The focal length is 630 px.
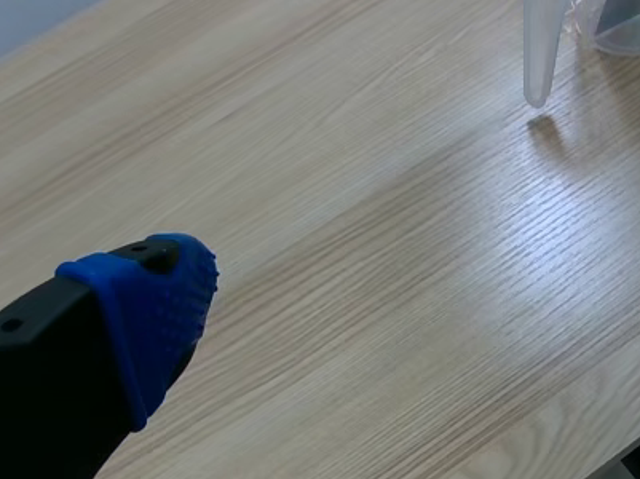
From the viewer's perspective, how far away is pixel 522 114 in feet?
1.24

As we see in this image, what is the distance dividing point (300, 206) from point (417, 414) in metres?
0.16

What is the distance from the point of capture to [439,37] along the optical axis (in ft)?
1.45

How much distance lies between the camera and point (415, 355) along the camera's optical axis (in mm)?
322

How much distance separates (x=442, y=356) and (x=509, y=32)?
239mm

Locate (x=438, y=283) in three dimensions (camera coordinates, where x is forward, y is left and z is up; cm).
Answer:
(33.9, -6.5, -2.4)

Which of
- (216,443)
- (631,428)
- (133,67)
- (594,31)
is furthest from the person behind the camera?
(133,67)

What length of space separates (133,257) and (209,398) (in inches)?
10.52

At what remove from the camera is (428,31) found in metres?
0.45

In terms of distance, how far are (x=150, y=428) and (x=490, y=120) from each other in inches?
10.56

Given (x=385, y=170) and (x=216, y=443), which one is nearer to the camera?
(x=216, y=443)

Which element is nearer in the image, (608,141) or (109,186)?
(608,141)

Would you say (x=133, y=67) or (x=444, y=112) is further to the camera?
(x=133, y=67)

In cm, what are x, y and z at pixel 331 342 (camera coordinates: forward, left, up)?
(34.3, -0.7, -5.6)

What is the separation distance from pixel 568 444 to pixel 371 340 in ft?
0.37

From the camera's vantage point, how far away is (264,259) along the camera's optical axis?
1.278 feet

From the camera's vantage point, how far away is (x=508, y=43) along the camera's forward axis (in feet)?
1.36

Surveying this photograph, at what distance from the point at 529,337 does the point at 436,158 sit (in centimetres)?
13.2

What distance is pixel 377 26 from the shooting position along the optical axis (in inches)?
18.58

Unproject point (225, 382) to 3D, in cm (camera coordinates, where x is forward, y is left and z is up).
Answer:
(35.3, 5.1, -7.8)

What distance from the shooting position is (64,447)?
0.284 ft

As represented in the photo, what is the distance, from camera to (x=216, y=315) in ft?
1.25

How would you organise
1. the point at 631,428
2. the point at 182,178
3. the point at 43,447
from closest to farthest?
the point at 43,447 < the point at 631,428 < the point at 182,178
